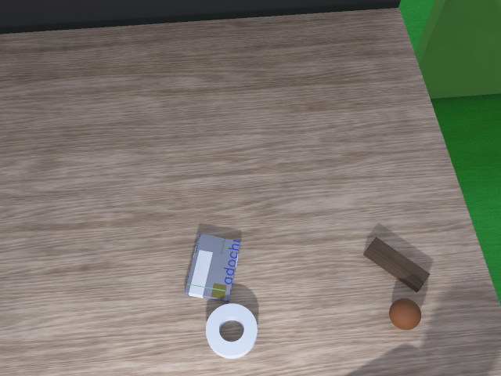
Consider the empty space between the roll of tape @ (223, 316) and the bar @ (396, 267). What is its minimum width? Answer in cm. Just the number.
18
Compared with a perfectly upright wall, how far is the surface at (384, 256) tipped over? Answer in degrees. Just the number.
90
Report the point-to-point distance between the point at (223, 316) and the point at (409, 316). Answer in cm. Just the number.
23
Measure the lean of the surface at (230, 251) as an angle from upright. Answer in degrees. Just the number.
90
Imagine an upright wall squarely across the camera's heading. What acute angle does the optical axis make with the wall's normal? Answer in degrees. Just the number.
61
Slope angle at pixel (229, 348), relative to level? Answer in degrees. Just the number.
0
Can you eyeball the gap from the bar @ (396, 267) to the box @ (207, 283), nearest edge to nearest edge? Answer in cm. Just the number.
17
